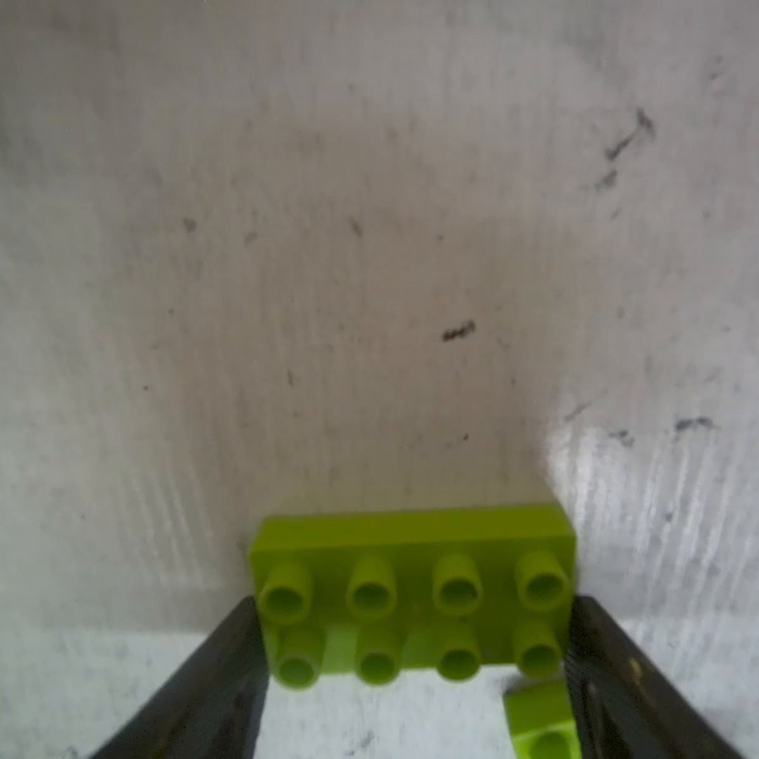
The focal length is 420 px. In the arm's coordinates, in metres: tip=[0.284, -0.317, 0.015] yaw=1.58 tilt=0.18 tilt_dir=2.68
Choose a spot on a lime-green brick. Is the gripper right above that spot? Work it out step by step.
Lime-green brick: pixel (393, 591)
Where the gripper would land: (418, 618)
Gap right in the image: about -0.006 m
Gap up in the image: about 0.018 m
Image right, in the arm's axes = (cos(yaw), sin(yaw)) = (cos(1.58), sin(1.58)) = (-0.009, 1.000)
Image up, in the arm's axes = (-sin(yaw), cos(yaw)) = (-1.000, -0.009)
Move = gap right * image right + gap up * image up = -0.006 * (-0.009, 1.000) + 0.018 * (-1.000, -0.009) = (-0.018, -0.006) m
New position = tip + move = (0.284, -0.317) + (-0.018, -0.006) = (0.266, -0.323) m
Length of the move = sqrt((-0.018)^2 + (-0.006)^2) = 0.019 m
Lined up (within 0.02 m)? 0.019 < 0.02, so yes
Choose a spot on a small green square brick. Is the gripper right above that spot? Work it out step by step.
Small green square brick: pixel (541, 720)
Where the gripper would land: (418, 618)
Gap right in the image: about 0.028 m
Gap up in the image: about -0.023 m
Image right, in the arm's axes = (cos(yaw), sin(yaw)) = (cos(1.58), sin(1.58)) = (-0.009, 1.000)
Image up, in the arm's axes = (-sin(yaw), cos(yaw)) = (-1.000, -0.009)
Move = gap right * image right + gap up * image up = 0.028 * (-0.009, 1.000) + (-0.023) * (-1.000, -0.009) = (0.023, 0.028) m
New position = tip + move = (0.284, -0.317) + (0.023, 0.028) = (0.307, -0.289) m
Length of the move = sqrt(0.023^2 + 0.028^2) = 0.036 m
Lined up (within 0.02 m)? 0.036 >= 0.02, so no
